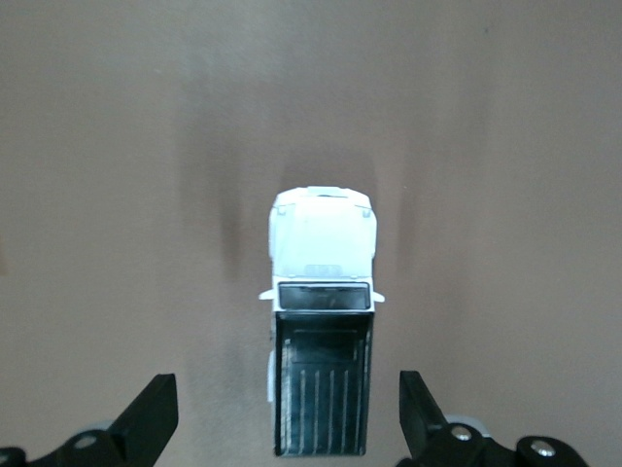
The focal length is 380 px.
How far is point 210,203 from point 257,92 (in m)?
0.06

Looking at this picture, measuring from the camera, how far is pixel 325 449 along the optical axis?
0.562 feet

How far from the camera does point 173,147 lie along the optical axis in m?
0.19

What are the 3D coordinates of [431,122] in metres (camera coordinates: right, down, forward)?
(0.061, -0.060, 0.195)

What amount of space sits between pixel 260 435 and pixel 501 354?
0.498 ft

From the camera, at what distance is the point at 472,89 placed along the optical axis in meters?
0.19

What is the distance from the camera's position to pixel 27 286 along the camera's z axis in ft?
0.66

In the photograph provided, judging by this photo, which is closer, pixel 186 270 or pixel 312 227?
pixel 312 227

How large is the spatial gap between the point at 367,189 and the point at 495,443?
12.9cm

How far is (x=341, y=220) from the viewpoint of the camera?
176 mm

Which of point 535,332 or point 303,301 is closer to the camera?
point 303,301

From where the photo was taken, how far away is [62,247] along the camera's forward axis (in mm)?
199

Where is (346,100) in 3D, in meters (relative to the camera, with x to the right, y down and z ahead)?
(0.017, -0.070, 0.192)

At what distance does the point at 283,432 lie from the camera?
16.9 cm

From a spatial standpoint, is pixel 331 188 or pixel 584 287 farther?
pixel 584 287

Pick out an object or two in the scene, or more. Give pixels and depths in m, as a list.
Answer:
- white jeep toy [323, 332]: 0.163 m

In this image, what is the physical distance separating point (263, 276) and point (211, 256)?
0.100ft

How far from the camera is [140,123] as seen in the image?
0.19 metres
